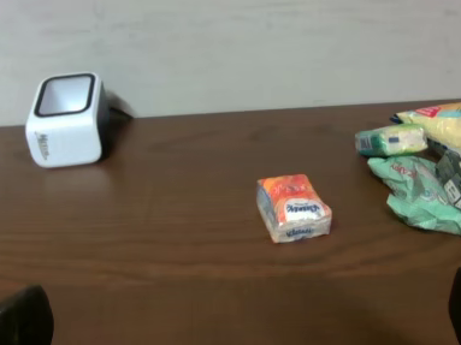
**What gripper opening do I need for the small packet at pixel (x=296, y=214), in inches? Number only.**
2.4

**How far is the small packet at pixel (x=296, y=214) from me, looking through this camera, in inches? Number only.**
13.8

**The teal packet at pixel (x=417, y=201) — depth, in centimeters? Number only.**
36.1

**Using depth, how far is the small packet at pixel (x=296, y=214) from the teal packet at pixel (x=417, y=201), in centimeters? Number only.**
11.4

